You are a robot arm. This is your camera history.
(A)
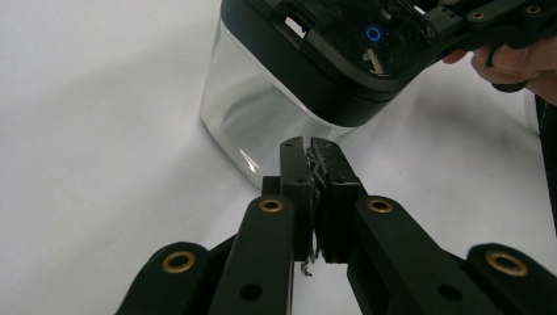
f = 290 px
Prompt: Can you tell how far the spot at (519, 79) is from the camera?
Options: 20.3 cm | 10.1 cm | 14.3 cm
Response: 20.3 cm

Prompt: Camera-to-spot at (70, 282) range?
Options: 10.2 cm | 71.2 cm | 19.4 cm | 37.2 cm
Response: 10.2 cm

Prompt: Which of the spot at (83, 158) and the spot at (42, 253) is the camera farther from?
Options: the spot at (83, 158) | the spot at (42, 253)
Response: the spot at (83, 158)

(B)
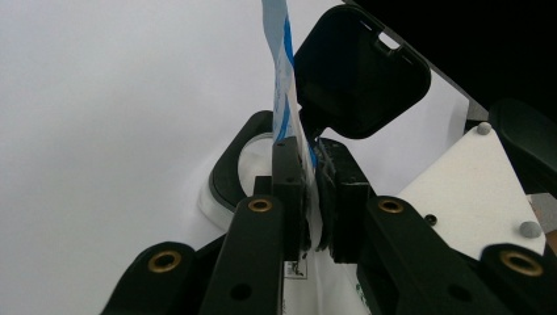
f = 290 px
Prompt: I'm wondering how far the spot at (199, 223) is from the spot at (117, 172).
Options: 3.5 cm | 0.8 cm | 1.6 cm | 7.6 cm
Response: 7.6 cm

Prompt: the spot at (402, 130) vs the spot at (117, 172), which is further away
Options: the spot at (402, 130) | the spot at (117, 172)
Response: the spot at (402, 130)

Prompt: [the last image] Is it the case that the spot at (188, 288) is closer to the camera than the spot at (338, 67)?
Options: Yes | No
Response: Yes

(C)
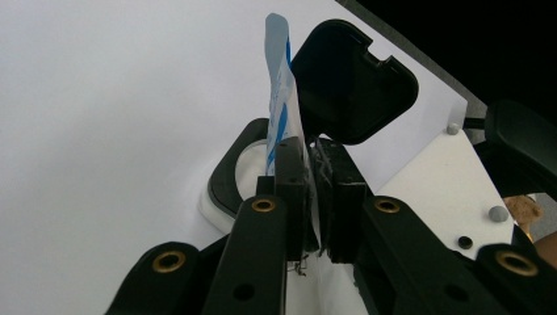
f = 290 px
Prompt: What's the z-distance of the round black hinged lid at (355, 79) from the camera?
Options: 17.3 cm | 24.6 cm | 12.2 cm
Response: 17.3 cm

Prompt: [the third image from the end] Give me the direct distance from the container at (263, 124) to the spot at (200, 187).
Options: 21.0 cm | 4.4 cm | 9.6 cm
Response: 4.4 cm

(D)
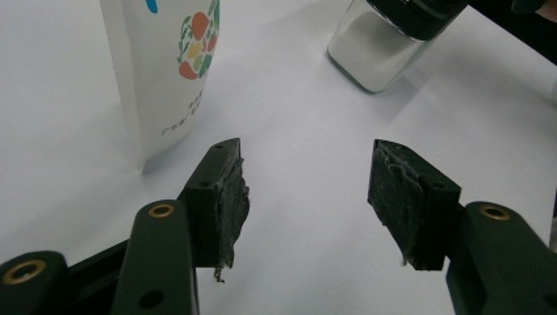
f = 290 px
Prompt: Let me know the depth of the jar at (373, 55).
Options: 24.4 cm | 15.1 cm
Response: 24.4 cm

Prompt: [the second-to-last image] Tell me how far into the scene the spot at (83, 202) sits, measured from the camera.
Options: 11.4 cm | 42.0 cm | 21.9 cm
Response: 21.9 cm

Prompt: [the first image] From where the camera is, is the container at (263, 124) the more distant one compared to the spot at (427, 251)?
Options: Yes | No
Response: Yes

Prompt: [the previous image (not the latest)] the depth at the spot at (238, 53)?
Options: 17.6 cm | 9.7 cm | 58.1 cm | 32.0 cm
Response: 32.0 cm

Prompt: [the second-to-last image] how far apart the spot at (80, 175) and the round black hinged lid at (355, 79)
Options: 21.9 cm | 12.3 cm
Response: 21.9 cm

